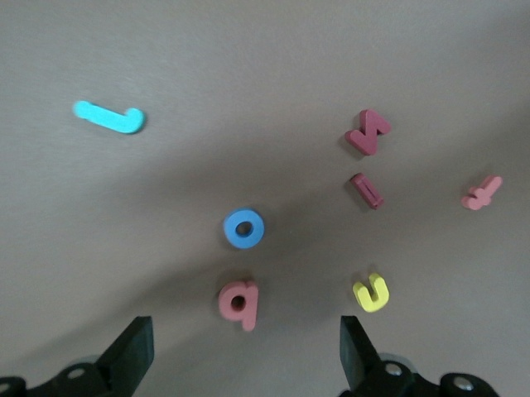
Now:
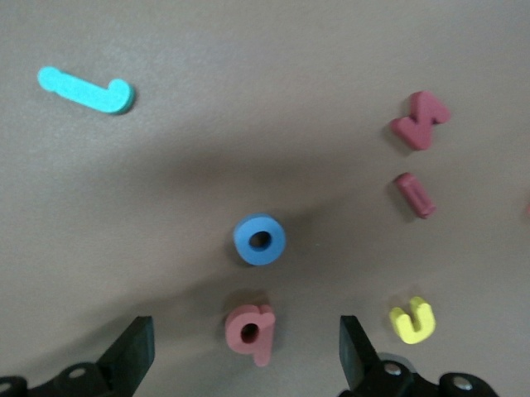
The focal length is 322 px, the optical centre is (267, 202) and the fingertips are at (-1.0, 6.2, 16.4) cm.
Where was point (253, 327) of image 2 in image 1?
[241, 298]
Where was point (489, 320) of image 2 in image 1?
[436, 291]
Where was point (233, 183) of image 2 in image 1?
[222, 184]
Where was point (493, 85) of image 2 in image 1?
[426, 103]
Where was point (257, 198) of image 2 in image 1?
[241, 195]
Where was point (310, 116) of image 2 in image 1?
[281, 130]
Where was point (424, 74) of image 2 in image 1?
[370, 96]
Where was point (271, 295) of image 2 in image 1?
[254, 272]
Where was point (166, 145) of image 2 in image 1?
[169, 156]
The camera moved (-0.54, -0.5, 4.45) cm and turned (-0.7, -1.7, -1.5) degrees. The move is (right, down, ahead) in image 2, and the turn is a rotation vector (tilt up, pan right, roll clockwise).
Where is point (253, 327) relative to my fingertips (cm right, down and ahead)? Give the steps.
Same point in image 1: (241, 298)
Lens distortion: small
With the camera's turn undone = (241, 298) rotated by (0.7, 1.7, 1.5) degrees = (248, 293)
Disparity in y = 293 - 327 = -34 px
Pixels from centre = 293 - 202 = 91 px
Depth = (focal length × move down - pixels from centre × move ahead) / disparity = (322 × (-0.5) - 91 × 4.45) / (-34) = (-161 - 404.95) / (-34) = -565.95 / (-34) = 16.6 cm
Right of the camera = (x - centre x) × depth / focal length = (253 - 267) × 16.6 / 322 = -0.7 cm
Down from the camera = (y - centre y) × depth / focal length = (327 - 202) × 16.6 / 322 = 6.4 cm
From the fingertips = (right, down, depth) - fingertips = (-0.7, 6.4, 16.6) - (-1.0, 6.2, 16.4) = (0.3, 0.2, 0.2) cm
Would the fingertips close on that exact spot? yes
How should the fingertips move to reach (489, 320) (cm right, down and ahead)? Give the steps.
Same point in image 1: (436, 291)
Lens distortion: small
With the camera's turn undone = (436, 291) rotated by (0.7, 1.7, 1.5) degrees = (445, 293)
Disparity in x = 445 - 489 = -44 px
Pixels from centre = 445 - 267 = 178 px
Depth = (focal length × move right - pixels from centre × move ahead) / disparity = (322 × (-0.54) - 178 × 4.45) / (-44) = (-173.88 - 792.1) / (-44) = -965.98 / (-44) = 22.0 cm
Right of the camera ≈ 15.4 cm
Down from the camera ≈ 8.2 cm
From the fingertips = (right, down, depth) - fingertips = (15.4, 8.2, 22.0) - (-1.0, 6.2, 16.4) = (16.4, 2.0, 5.6) cm
Would the fingertips close on that exact spot? no
